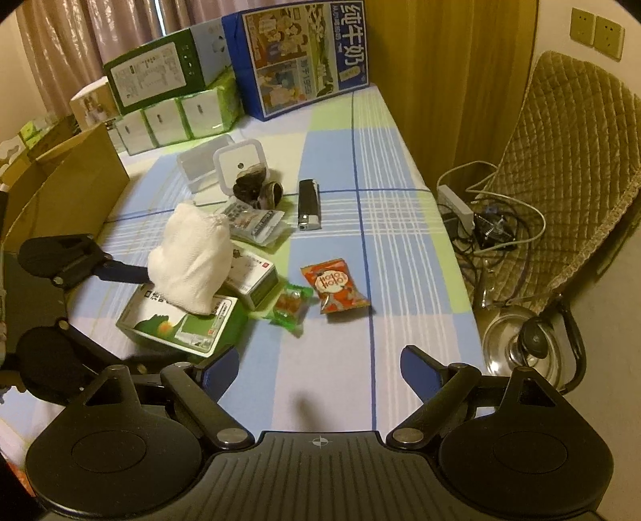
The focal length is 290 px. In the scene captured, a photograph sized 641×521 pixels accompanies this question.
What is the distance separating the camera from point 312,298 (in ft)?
0.88

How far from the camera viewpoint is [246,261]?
0.27 meters

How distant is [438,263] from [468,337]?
0.270 ft

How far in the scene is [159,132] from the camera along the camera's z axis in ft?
1.61

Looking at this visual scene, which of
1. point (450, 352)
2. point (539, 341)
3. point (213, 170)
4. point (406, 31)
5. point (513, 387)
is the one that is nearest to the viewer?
point (513, 387)

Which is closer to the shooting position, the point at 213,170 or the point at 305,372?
the point at 305,372

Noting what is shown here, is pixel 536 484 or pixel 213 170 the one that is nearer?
pixel 536 484

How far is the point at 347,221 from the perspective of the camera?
1.074 ft

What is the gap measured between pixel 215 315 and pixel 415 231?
0.22 metres

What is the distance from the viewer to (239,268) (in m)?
0.26

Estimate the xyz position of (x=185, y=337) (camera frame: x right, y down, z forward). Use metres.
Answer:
(-0.107, 0.048, 0.219)

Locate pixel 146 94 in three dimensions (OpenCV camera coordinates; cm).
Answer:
(-33.0, -34.8, 42.3)

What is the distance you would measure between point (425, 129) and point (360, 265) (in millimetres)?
643

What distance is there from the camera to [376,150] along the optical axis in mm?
412

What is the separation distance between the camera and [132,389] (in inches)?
2.65

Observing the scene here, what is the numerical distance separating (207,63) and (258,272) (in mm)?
448

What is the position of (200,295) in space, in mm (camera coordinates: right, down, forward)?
(-92, 14, 222)

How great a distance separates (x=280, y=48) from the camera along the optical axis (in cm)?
42.3

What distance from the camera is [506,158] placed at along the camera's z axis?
0.67m

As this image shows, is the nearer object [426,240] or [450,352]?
[450,352]

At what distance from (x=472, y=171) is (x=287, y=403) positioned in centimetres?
89.8

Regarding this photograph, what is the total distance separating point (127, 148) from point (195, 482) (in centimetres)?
68.7

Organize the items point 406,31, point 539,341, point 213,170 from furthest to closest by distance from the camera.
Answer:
point 406,31 > point 213,170 > point 539,341
